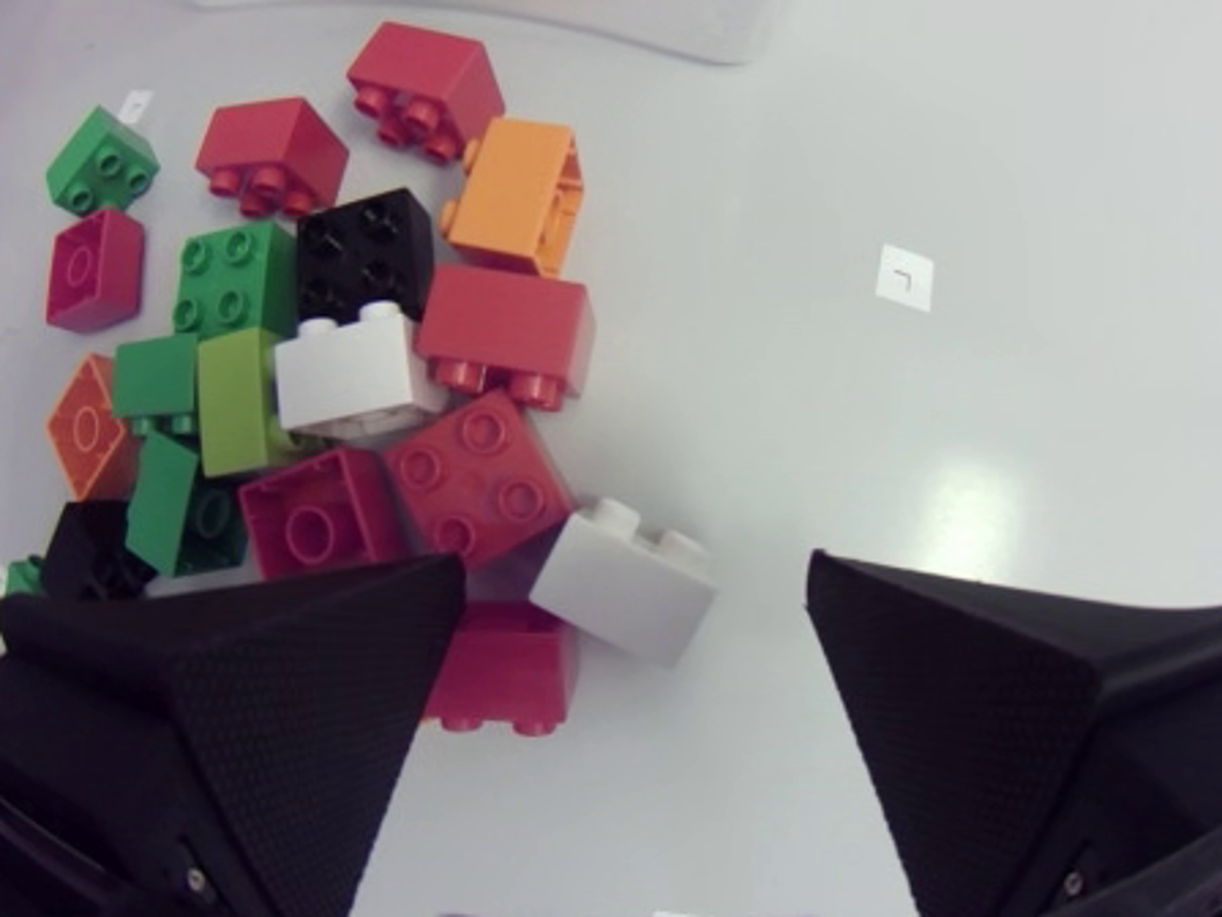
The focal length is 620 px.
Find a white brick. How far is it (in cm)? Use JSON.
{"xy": [623, 582], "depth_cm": 11.3}
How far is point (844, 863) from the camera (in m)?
0.134
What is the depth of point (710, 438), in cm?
14.8
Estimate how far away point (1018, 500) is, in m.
0.147
